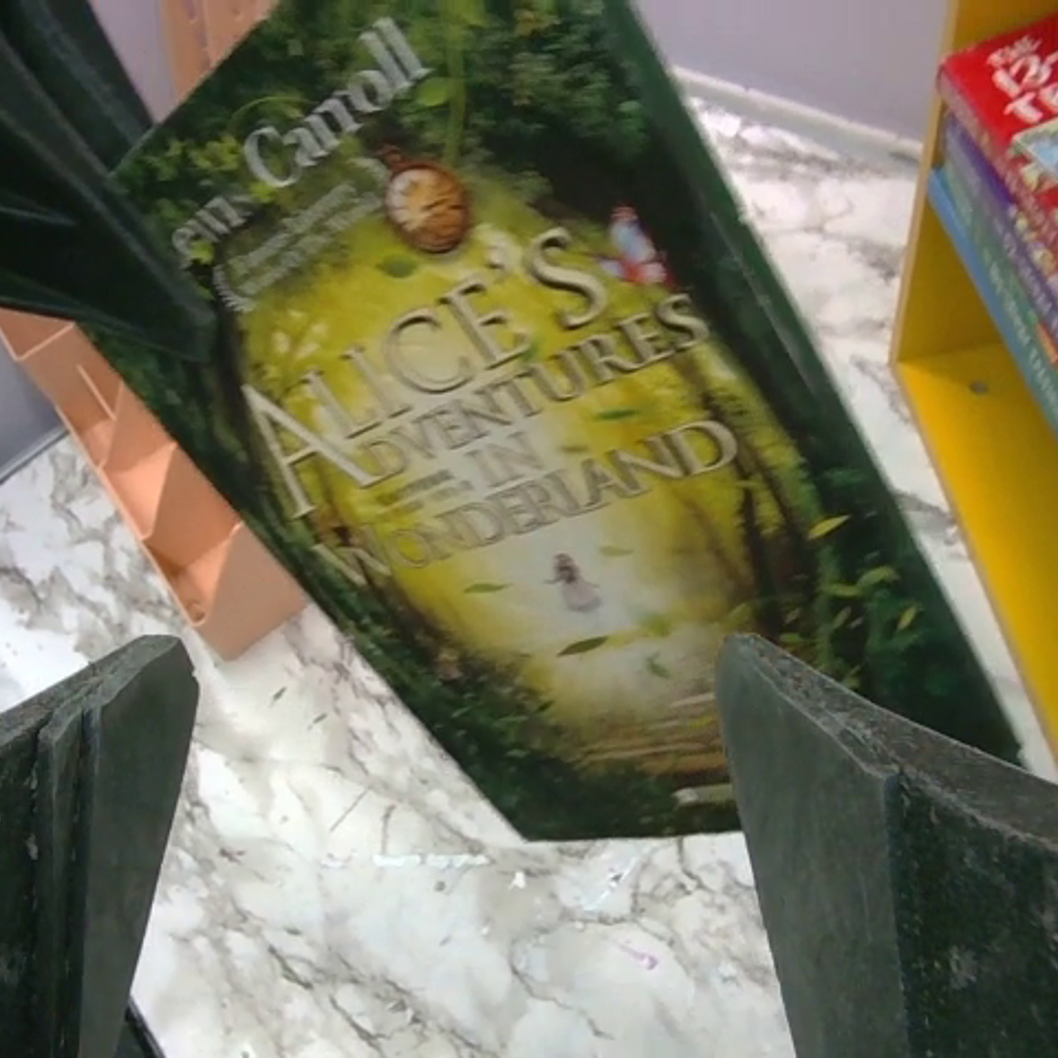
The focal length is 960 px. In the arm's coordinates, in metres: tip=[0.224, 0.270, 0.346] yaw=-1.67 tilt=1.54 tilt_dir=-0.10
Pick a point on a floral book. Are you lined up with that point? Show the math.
Floral book: at (501, 406)
Spot straight below the gripper: (633, 1051)
Gap right in the picture ≈ 0.008 m (measured parallel to the ground, though from here the point appears left of the landing spot)
Gap up in the picture ≈ 0.063 m
Picture right, in the arm's axes = (cos(yaw), sin(yaw)) = (cos(-1.67), sin(-1.67)) = (-0.099, -0.995)
Picture up, in the arm's axes = (-sin(yaw), cos(yaw)) = (0.995, -0.099)
Move = gap right * picture right + gap up * picture up = 0.008 * (-0.099, -0.995) + 0.063 * (0.995, -0.099) = (0.062, -0.014) m
New position = tip + move = (0.224, 0.270) + (0.062, -0.014) = (0.286, 0.256) m
Length of the move = sqrt(0.062^2 + (-0.014)^2) = 0.064 m
Lined up (within 0.02 m)? 0.064 >= 0.02, so no
